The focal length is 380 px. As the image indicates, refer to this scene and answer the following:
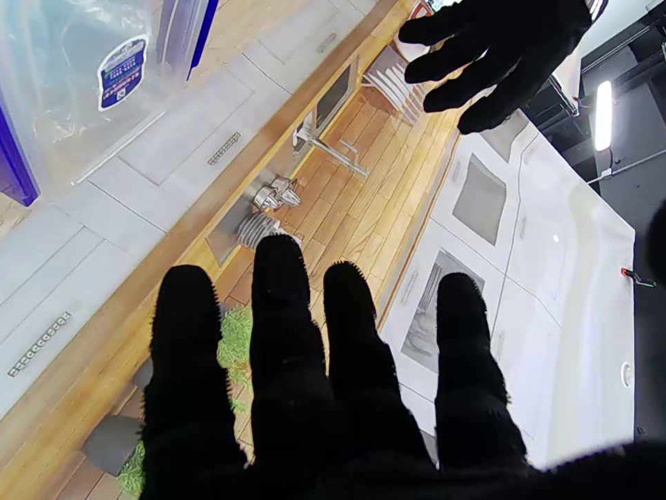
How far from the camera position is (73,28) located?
0.204 m

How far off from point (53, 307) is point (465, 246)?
2.235 ft

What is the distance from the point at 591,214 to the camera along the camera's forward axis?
105.0cm

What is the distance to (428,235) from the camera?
745mm

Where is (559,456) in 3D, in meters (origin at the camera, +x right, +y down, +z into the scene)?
(0.430, 0.393, 0.676)

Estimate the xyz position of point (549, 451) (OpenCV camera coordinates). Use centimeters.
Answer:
(40.5, 37.9, 67.0)

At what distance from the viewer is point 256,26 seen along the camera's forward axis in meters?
0.614

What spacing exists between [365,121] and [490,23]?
532mm

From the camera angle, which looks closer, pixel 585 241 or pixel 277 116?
pixel 277 116

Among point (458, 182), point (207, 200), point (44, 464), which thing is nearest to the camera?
point (44, 464)

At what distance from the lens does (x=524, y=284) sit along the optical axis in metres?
0.810

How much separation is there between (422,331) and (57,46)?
599 mm

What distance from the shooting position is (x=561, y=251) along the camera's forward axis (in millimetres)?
914

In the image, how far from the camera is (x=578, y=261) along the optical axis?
0.930 meters

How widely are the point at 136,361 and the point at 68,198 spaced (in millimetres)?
222

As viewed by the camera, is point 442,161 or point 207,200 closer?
point 207,200

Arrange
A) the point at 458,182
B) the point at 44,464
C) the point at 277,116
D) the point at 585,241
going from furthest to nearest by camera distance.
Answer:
the point at 585,241
the point at 458,182
the point at 277,116
the point at 44,464

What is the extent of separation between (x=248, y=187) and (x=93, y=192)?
20.7 cm

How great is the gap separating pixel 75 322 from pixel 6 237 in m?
0.119

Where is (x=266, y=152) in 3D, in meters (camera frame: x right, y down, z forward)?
(-0.112, -0.168, 0.669)

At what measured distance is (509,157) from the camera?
97.0 cm

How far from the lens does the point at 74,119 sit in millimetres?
232

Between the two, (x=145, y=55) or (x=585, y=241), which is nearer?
(x=145, y=55)
